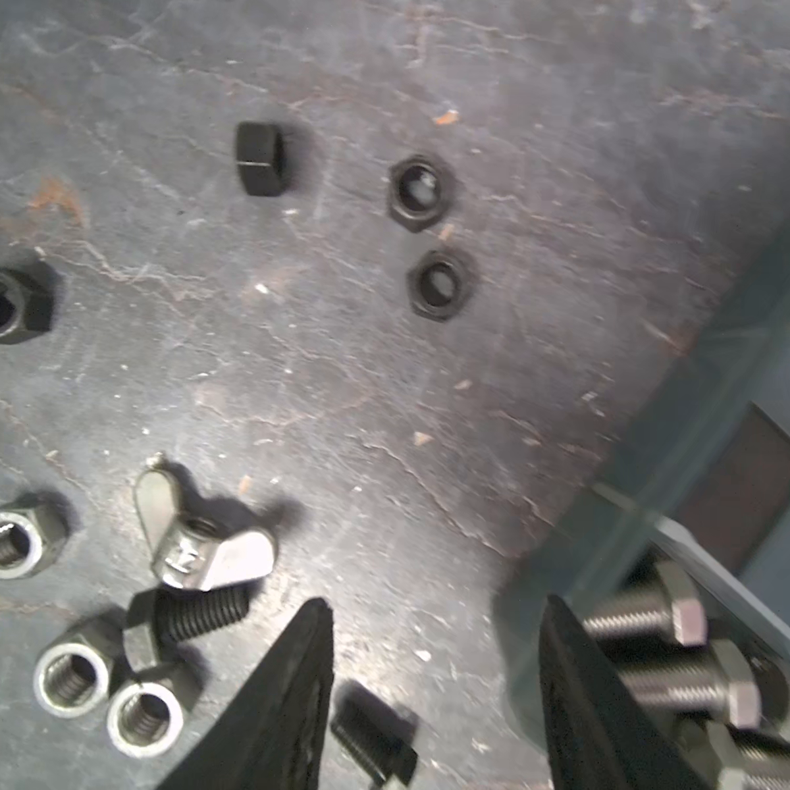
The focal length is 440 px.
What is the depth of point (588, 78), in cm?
17.0
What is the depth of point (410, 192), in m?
0.161
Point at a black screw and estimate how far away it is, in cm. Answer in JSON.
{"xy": [387, 758], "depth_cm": 15.3}
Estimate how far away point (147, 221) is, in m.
0.156
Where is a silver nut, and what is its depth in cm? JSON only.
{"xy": [79, 662], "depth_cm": 15.2}
